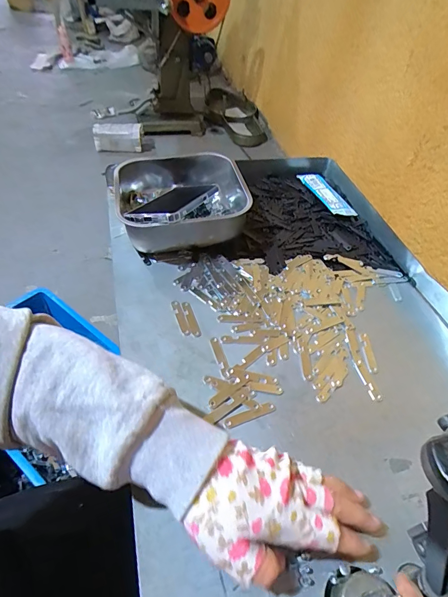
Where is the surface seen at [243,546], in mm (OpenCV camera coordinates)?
(12, 159, 242)

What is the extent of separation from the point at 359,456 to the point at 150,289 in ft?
0.98

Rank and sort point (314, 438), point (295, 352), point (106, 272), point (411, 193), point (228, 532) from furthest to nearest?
point (106, 272), point (411, 193), point (295, 352), point (314, 438), point (228, 532)

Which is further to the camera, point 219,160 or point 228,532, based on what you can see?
point 219,160

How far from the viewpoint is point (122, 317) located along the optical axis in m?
0.44

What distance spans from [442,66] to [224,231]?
126.2cm

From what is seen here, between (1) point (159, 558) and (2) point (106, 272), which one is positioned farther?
(2) point (106, 272)

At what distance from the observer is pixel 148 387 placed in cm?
27.8

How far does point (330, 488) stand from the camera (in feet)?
0.96

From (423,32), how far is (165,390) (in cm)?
160.1

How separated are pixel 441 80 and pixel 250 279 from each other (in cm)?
126.3

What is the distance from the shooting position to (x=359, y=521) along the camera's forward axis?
287 millimetres

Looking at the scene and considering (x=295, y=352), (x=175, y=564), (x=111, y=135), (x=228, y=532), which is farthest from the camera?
(x=111, y=135)

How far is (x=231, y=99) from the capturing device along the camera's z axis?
2.59 m

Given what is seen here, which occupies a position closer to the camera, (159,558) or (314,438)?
(159,558)

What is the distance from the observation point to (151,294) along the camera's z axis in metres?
0.47

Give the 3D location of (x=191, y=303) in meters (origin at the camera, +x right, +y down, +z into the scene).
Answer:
(-0.040, 0.006, 0.462)

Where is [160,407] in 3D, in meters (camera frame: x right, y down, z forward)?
(-0.046, 0.078, 0.271)

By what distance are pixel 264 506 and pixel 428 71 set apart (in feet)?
5.17

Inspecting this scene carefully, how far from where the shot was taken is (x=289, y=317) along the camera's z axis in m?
0.45

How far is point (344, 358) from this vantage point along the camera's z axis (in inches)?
16.55

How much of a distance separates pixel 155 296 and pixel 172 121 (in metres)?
2.26

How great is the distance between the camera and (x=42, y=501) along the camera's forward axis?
1.505ft
